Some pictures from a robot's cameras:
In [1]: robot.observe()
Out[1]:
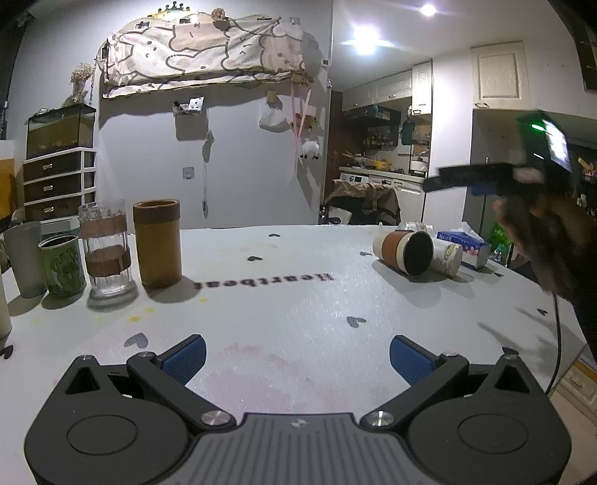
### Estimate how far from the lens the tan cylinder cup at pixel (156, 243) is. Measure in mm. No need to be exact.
I'd say 350 millimeters.

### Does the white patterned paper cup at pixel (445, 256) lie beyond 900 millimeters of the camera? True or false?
False

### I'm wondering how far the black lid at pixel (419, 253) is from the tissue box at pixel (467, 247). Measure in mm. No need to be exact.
Best guess: 170 millimeters.

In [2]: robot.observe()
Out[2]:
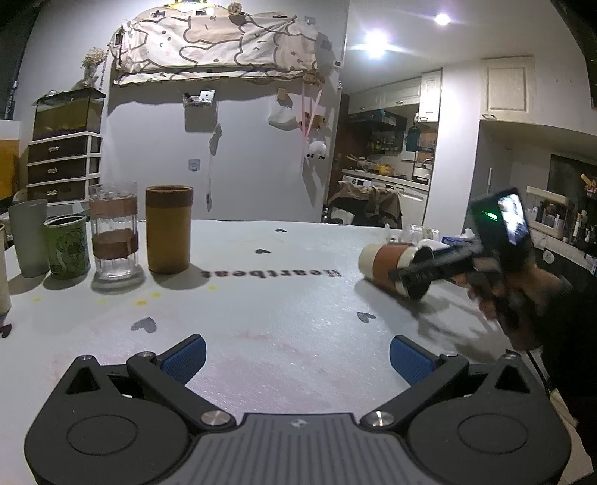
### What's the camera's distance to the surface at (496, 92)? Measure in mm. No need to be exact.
Maybe 1159 millimeters.

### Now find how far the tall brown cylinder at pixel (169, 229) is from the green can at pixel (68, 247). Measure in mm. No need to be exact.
roughly 158 millimeters

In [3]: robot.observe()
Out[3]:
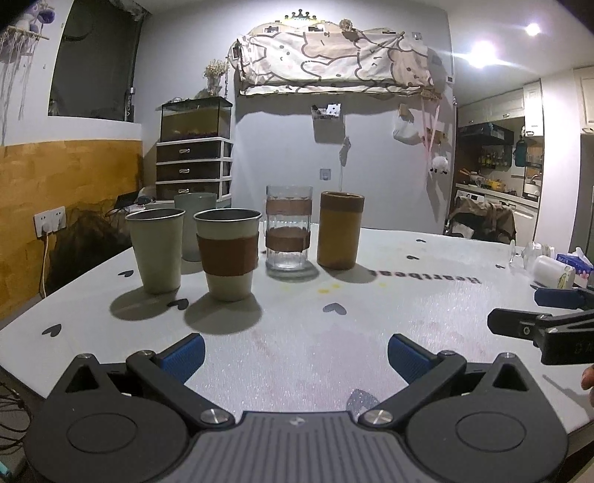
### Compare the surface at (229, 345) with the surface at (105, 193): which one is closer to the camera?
It looks like the surface at (229, 345) is nearer.

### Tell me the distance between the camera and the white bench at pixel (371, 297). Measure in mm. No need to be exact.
About 360 millimeters.

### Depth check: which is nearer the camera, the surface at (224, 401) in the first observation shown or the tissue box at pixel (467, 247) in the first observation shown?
The surface at (224, 401) in the first observation shown.

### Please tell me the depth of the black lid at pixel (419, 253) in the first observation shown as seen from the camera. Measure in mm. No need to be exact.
Close to 453 millimeters.

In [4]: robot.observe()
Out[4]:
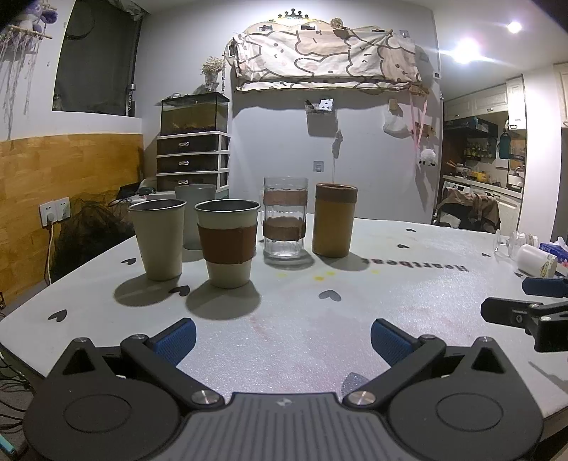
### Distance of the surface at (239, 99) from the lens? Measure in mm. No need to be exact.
1170 millimeters, roughly.

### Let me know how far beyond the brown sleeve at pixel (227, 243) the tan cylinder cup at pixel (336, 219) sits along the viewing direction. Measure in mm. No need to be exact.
Just about 122 millimeters.

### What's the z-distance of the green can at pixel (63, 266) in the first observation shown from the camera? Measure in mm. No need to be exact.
Looks like 295 millimeters.

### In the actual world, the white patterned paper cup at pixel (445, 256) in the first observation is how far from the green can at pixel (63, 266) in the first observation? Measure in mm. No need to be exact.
roughly 629 millimeters

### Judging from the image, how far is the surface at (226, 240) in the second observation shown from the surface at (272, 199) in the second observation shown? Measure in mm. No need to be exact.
Somewhere around 807 millimeters.

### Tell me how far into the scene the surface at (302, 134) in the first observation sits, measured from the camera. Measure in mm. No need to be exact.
1204 millimeters.

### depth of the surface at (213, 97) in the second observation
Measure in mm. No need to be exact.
Roughly 1018 millimeters from the viewpoint.

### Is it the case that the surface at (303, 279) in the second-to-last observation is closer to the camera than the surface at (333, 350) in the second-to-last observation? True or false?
False

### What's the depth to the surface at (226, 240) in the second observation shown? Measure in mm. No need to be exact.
Looks like 543 millimeters.

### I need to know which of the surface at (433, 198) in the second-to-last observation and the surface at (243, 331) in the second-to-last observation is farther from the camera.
the surface at (433, 198) in the second-to-last observation

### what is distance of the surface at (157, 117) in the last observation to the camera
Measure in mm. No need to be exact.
Maybe 1228 millimeters.

